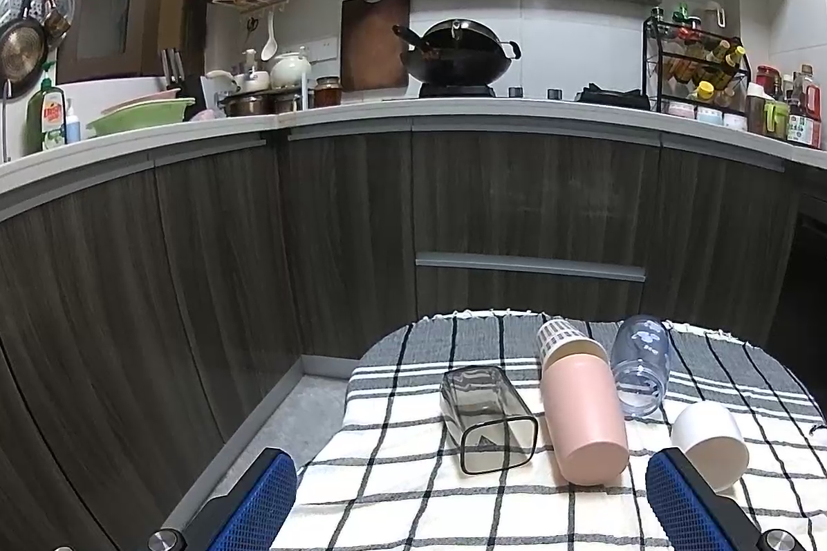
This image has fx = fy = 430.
If a crop mistakenly cut the white cup at pixel (704, 431) out of the photo, which half was removed, right or left?
right
Going by the picture, should the white cup at pixel (704, 431) be shifted right or left to make it more off-centre?
right
Where should a robot be, right or left of the matte pink cup at pixel (585, 418), to pull it away from the side edge of the picture it's nearest?
left
